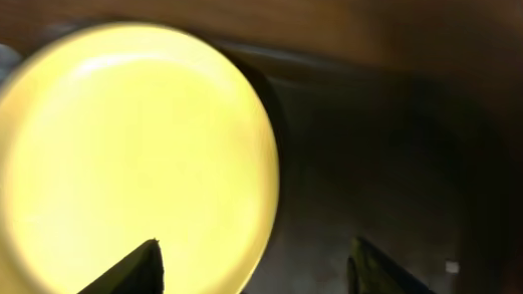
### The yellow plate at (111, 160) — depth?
about 21.0 centimeters

